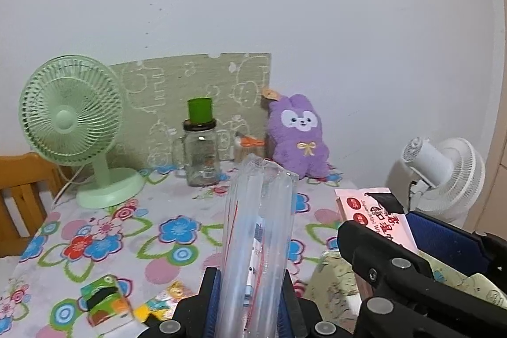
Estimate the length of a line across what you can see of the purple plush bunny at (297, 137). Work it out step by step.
Actual size ≈ 11.5 cm
Edge pixels: (274, 142), (322, 133)
Size in pixels = √((322 − 274)² + (142 − 133)²) = 49 px
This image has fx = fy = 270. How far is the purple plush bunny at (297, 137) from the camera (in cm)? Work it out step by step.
Distance from the camera = focal length × actual size / size in pixels = 270 × 11.5 / 49 = 63.4 cm
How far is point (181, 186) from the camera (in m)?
0.591
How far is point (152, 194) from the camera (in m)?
0.558
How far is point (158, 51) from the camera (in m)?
0.540
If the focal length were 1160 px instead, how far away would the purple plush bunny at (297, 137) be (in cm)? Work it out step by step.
Distance from the camera = focal length × actual size / size in pixels = 1160 × 11.5 / 49 = 272.2 cm
